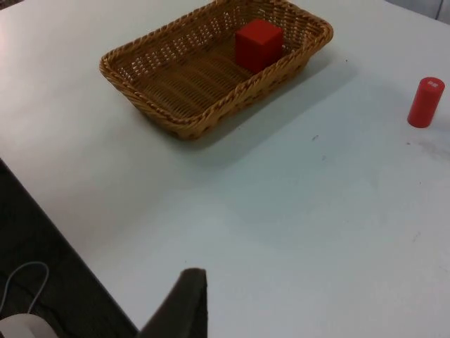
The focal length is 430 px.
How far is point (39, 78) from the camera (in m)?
0.672
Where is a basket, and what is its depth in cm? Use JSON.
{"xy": [240, 91], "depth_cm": 53.2}
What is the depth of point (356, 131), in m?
0.555
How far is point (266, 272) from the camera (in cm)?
42.9
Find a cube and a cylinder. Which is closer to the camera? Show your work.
Cube: pixel (259, 44), depth ≈ 58.1 cm
Cylinder: pixel (426, 103), depth ≈ 52.1 cm
Comparison: 52.1 < 58.1
Closer to the camera: cylinder
